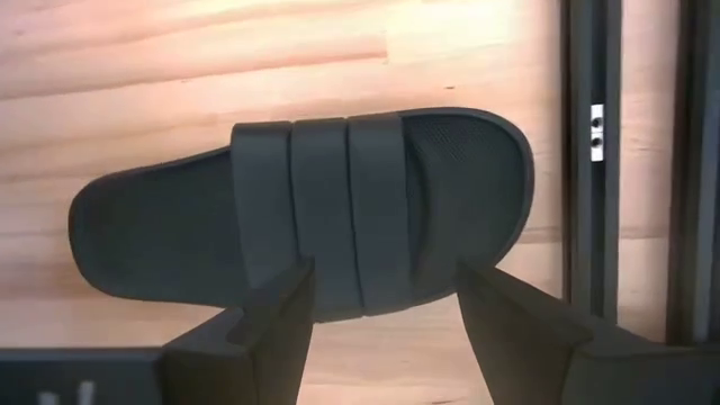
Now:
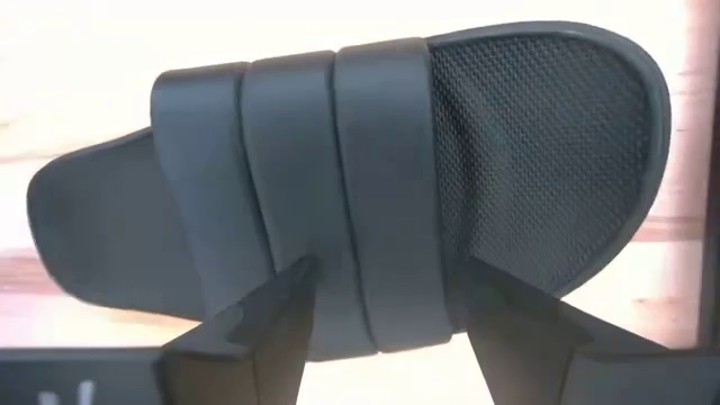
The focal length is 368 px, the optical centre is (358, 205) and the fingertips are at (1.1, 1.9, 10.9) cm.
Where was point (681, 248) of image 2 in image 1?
[546, 247]
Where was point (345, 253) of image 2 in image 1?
[348, 246]
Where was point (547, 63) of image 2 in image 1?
[469, 133]
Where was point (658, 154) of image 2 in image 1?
[528, 190]
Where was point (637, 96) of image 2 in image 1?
[516, 155]
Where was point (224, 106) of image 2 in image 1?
[279, 152]
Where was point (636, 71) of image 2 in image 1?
[514, 140]
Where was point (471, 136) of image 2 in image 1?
[427, 175]
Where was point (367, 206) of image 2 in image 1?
[365, 216]
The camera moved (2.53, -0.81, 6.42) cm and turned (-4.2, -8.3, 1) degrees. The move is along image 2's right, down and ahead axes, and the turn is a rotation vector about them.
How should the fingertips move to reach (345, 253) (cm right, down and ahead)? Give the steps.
Same point in image 1: (348, 246)
Lens distortion: small
Without the rotation = (348, 246) rotated by (4.2, 8.3, -1) degrees = (402, 219)
Parallax in x = 402 - 345 = 57 px
Pixels from centre = 402 - 358 = 44 px
Depth = (focal length × move right - pixels from centre × move ahead) / parallax = (368 × 2.53 - 44 × 6.42) / 57 = (931.04 - 282.48) / 57 = 648.56 / 57 = 11.4 cm
Right of the camera = (x - centre x) × depth / focal length = (345 - 358) × 11.4 / 368 = -0.4 cm
Down from the camera = (y - centre y) × depth / focal length = (253 - 205) × 11.4 / 368 = 1.5 cm
From the fingertips = (right, down, depth) - fingertips = (-0.4, 1.5, 11.4) - (1.1, 1.9, 10.9) = (-1.5, -0.4, 0.5) cm
Between the fingers? maybe
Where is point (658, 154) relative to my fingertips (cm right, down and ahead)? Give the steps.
Same point in image 1: (528, 190)
Lens distortion: small
Without the rotation = (528, 190) rotated by (4.2, 8.3, -1) degrees = (599, 157)
Parallax in x = 599 - 658 = -59 px
Pixels from centre = 599 - 358 = 241 px
Depth = (focal length × move right - pixels from centre × move ahead) / parallax = (368 × 2.53 - 241 × 6.42) / (-59) = (931.04 - 1547.22) / (-59) = -616.18 / (-59) = 10.4 cm
Right of the camera = (x - centre x) × depth / focal length = (658 - 358) × 10.4 / 368 = 8.5 cm
Down from the camera = (y - centre y) × depth / focal length = (154 - 205) × 10.4 / 368 = -1.4 cm
From the fingertips = (right, down, depth) - fingertips = (8.5, -1.4, 10.4) - (1.1, 1.9, 10.9) = (7.4, -3.3, -0.5) cm
Between the fingers? no
